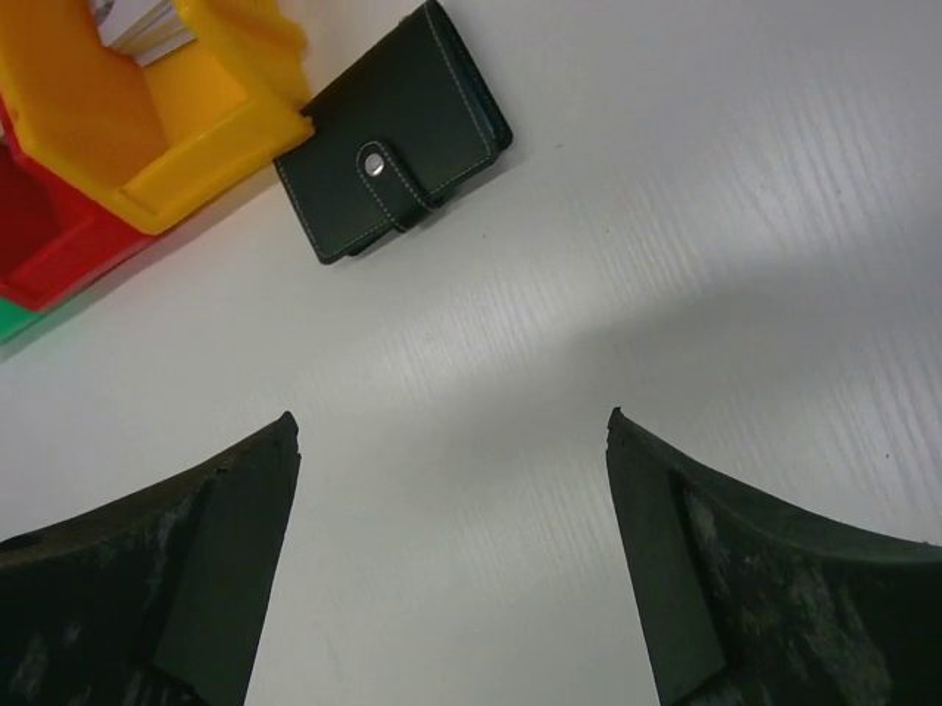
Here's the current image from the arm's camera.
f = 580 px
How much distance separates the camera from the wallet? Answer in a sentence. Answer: The z-distance from the camera to the wallet is 25.1 centimeters.
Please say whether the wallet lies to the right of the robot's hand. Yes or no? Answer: no
